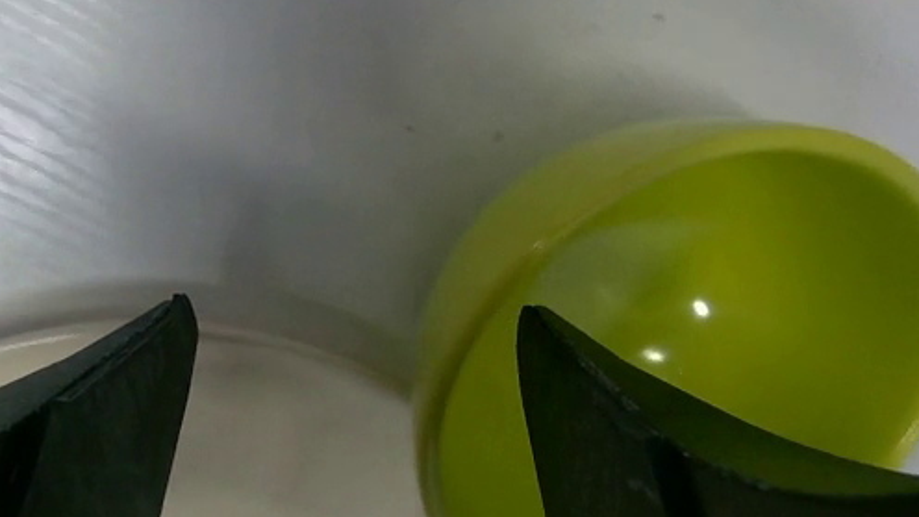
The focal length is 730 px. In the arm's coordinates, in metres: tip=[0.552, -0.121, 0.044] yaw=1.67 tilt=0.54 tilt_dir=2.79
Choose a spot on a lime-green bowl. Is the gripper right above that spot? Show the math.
Lime-green bowl: at (775, 267)
Where the gripper would land: (332, 267)
Error right in the image ≈ 0.104 m
Error up in the image ≈ 0.001 m
Image right, in the arm's axes = (cos(yaw), sin(yaw)) = (cos(1.67), sin(1.67)) = (-0.099, 0.995)
Image up, in the arm's axes = (-sin(yaw), cos(yaw)) = (-0.995, -0.099)
Move = error right × image right + error up × image up = 0.104 × (-0.099, 0.995) + 0.001 × (-0.995, -0.099) = (-0.011, 0.103) m
New position = tip + move = (0.552, -0.121) + (-0.011, 0.103) = (0.541, -0.018) m
Length of the move = √((-0.011)² + 0.103²) = 0.104 m
Lined up (within 0.02 m)? 0.104 ≥ 0.02, so no
